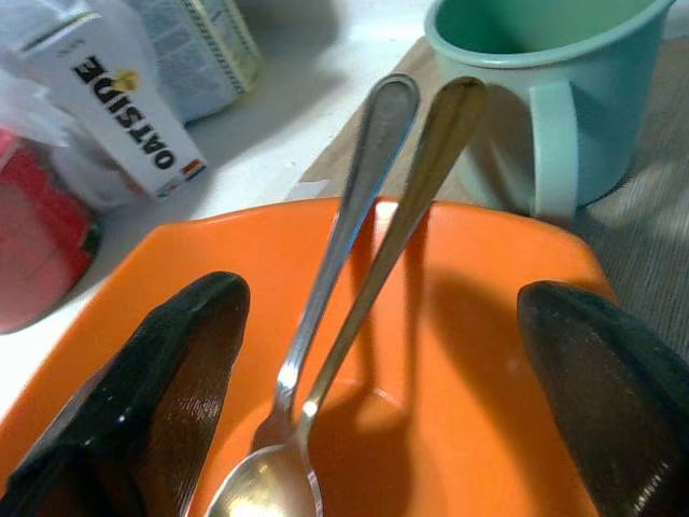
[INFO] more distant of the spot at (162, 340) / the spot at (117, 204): spot at (117, 204)
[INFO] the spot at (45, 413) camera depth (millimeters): 144
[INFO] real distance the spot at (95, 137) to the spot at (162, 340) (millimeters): 251
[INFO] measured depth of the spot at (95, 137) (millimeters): 268
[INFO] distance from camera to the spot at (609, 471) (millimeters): 70
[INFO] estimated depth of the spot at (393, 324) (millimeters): 159
